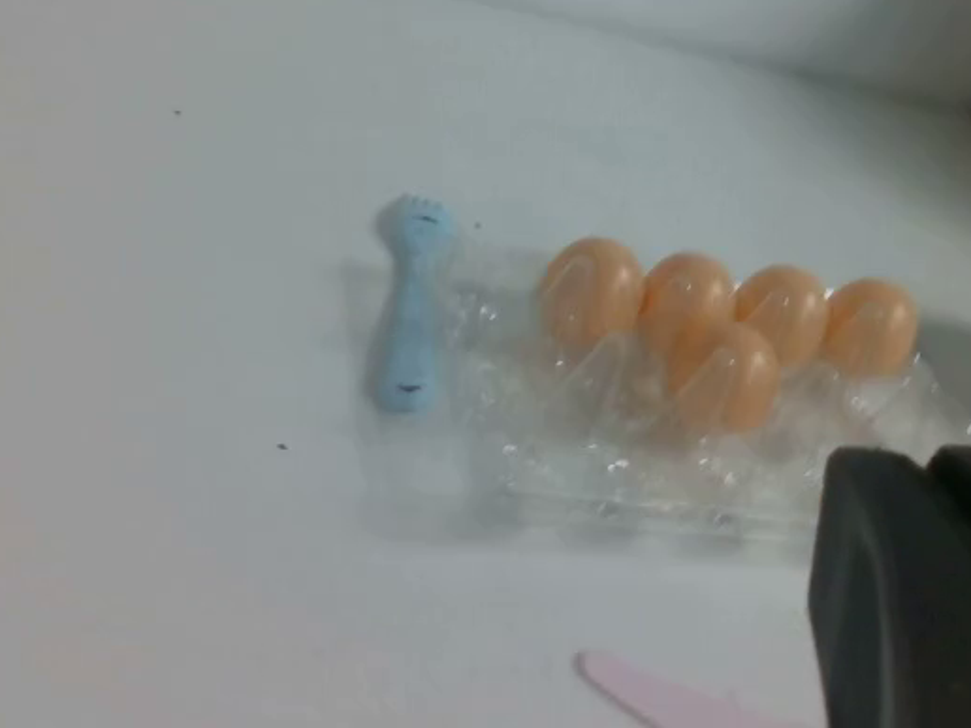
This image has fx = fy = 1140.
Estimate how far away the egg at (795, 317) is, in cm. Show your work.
Physical size ≈ 4.4 cm
Endpoints: (754, 275), (821, 344)
Size in the image = sqrt((821 - 754)^2 + (344 - 275)^2) = 96 px
Depth = focal length * physical size / size in the image = 1140 * 4.4 / 96 = 52.2 cm
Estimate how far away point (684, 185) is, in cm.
69.6
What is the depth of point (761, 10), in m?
0.88
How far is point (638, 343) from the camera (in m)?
0.51
